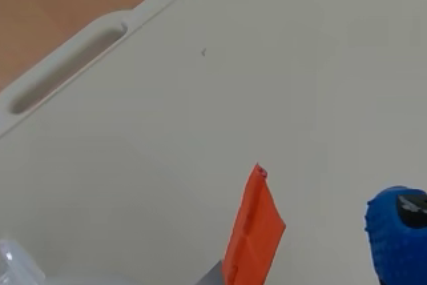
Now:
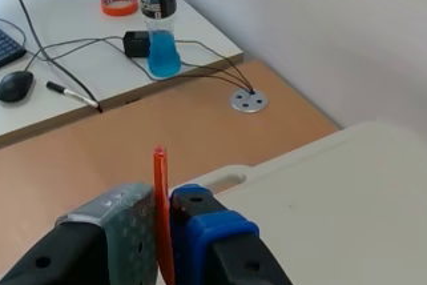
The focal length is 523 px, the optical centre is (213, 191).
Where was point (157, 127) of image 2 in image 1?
[26, 2]
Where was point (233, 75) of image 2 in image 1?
out of view
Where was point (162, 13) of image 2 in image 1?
out of view
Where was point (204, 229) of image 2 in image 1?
on the gripper
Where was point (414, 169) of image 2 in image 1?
out of view
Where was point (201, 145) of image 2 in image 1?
[88, 10]
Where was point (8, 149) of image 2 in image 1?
out of view
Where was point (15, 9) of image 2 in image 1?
out of view
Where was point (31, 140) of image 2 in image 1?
out of view
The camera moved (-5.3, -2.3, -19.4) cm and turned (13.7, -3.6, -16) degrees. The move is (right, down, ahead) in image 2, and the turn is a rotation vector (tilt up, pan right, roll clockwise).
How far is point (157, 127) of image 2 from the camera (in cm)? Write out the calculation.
In image 1: (26, 2)
Lens distortion: small
With the camera's turn undone = (26, 2) rotated by (-13.7, 3.6, 16) degrees = (110, 99)
Disparity in x = 110 - 157 = -47 px
Pixels from centre = 110 - 213 = -103 px
Depth = (focal length * move right - pixels from centre * move ahead) / disparity = (523 * (-5.3) - (-103) * (-19.4)) / (-47) = (-2771.9 - 1998.2) / (-47) = -4770.1 / (-47) = 101.5 cm
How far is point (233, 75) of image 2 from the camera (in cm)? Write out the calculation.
In image 1: out of view, so can't triangulate
Estimated depth: about 112.1 cm
